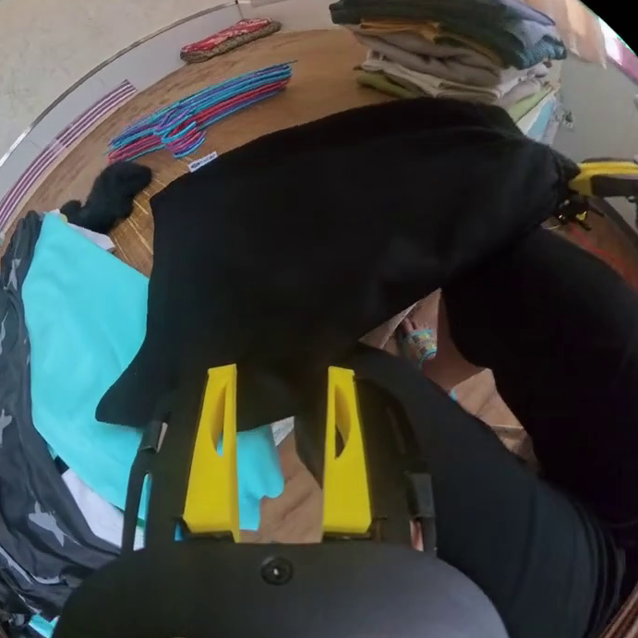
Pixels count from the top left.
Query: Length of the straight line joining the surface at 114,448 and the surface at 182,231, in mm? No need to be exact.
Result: 260
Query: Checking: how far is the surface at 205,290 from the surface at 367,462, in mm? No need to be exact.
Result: 223
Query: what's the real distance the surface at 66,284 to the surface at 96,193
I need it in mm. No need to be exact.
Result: 237
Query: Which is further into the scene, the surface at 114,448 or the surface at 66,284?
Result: surface at 66,284
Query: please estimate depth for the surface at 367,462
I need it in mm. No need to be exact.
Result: 72
